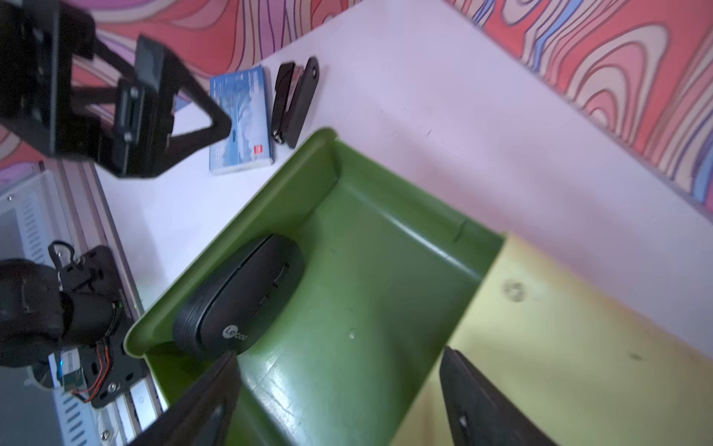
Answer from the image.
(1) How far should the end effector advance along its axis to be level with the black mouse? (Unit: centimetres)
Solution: 5.8 centimeters
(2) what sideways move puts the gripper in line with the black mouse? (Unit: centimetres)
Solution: left 7.8 centimeters
